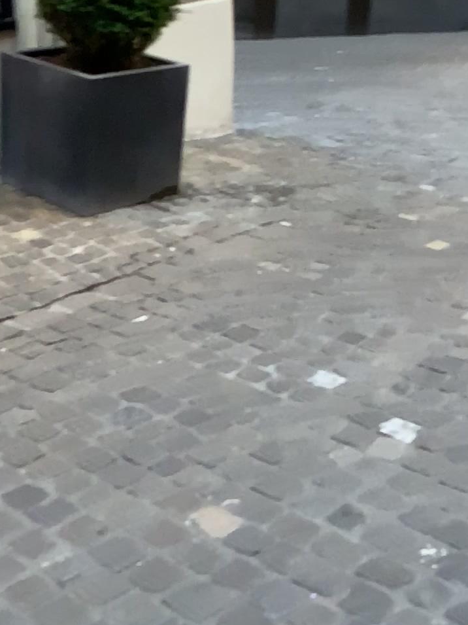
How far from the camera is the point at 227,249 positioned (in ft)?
13.3

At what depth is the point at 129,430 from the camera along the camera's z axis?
2.66 m

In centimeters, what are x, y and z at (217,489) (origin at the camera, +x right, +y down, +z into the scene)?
(-4, 40, 239)

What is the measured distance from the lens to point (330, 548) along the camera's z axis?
2.18m

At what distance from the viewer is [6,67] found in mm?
4255

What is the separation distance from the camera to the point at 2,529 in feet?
7.38

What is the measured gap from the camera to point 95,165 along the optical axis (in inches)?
173

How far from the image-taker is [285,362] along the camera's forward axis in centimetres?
305

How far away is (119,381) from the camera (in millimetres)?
2934

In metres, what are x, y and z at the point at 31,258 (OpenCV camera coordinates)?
(-0.77, -0.20, 3.89)

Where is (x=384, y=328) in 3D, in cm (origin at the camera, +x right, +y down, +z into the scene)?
(47, 5, 329)

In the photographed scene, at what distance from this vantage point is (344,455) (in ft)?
8.33
